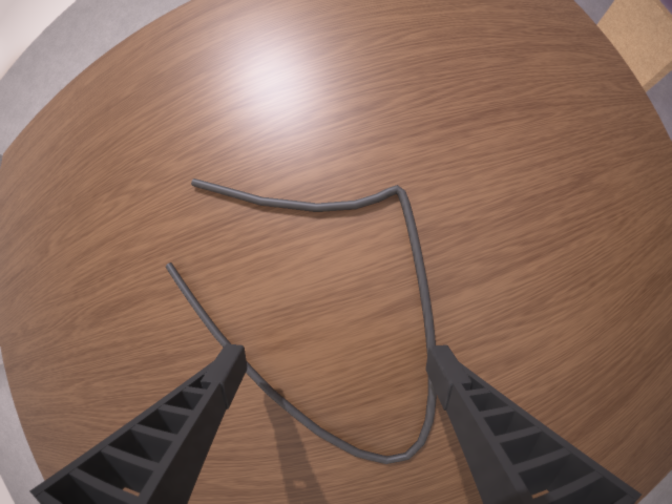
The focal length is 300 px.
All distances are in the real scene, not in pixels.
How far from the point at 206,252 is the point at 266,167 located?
0.06 meters

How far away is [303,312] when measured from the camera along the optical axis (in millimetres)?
150

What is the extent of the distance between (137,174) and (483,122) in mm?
232

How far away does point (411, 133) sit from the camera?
0.517 feet

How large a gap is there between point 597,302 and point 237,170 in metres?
0.24

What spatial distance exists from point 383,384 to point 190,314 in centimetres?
11.4

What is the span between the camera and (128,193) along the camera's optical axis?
0.17 meters

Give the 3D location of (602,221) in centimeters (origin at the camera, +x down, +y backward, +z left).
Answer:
(-2.0, -13.9, -17.4)

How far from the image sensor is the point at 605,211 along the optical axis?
0.14 m

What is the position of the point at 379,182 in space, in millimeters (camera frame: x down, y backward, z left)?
(-37, -155, -23)

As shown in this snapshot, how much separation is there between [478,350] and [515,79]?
181mm

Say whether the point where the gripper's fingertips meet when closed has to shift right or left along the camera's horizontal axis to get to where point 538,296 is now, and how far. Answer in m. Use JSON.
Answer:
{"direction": "right", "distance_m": 0.113}

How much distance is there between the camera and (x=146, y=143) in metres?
0.17

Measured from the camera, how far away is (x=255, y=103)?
0.17 meters

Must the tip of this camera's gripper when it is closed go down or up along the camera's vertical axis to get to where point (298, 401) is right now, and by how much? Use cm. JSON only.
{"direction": "down", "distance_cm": 3.1}

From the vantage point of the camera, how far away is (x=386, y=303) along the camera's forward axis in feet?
0.48

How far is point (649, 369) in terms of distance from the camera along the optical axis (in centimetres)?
11.9

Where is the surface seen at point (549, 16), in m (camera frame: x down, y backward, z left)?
(-0.221, -0.164, -0.201)

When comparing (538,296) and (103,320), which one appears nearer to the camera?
(538,296)

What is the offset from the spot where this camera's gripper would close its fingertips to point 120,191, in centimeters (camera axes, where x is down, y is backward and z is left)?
(-9.1, -4.8, 15.5)

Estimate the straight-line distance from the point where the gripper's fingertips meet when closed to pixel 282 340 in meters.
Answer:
0.04

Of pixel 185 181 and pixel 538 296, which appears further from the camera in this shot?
pixel 185 181

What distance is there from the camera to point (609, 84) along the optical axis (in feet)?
0.49

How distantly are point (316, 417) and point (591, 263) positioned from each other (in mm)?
188
